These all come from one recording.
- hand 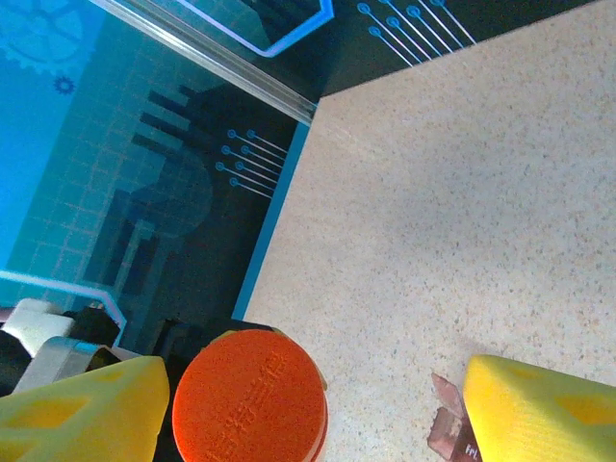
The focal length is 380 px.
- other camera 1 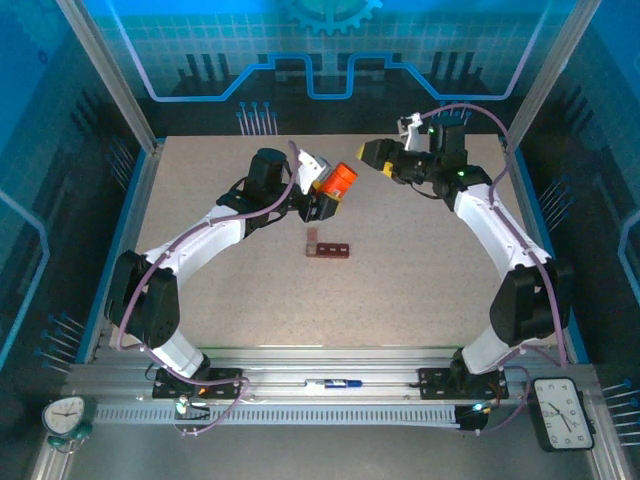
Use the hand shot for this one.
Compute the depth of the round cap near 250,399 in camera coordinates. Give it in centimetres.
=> 12.1 cm
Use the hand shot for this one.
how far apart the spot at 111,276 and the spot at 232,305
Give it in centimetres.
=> 25.2 cm
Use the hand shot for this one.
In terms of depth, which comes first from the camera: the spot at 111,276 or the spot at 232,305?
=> The spot at 111,276
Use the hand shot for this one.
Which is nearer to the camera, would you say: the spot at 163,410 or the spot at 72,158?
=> The spot at 163,410
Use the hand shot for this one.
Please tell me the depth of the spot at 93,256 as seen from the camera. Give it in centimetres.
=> 67.6 cm
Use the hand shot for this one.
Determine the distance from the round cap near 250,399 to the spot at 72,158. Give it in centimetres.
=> 68.0 cm
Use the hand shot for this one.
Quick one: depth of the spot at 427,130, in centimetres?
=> 50.8 cm
